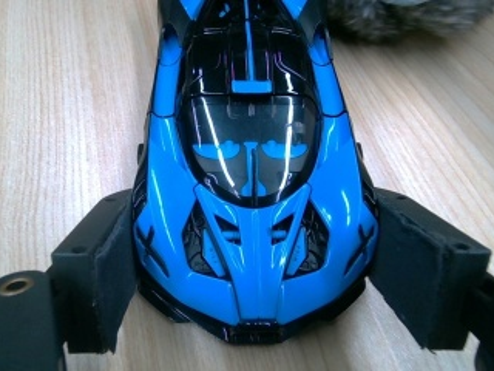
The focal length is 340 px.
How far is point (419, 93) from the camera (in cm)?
14.5
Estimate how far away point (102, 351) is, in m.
0.066
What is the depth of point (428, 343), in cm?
6.7
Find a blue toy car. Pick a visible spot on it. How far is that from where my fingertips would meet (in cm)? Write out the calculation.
Where the fingertips would meet: pixel (248, 205), depth ≈ 11.2 cm
Blue toy car: pixel (255, 211), depth ≈ 7.7 cm
Ahead = object depth − fingertip depth = 7.7 − 11.2 = -3.5 cm
Right of the fingertips ≈ -0.1 cm
Down from the fingertips ≈ -0.1 cm
Straight-line distance = √(ahead² + right² + down²) = √((-3.5)² + (-0.1)² + (-0.1)²) = 3.5 cm
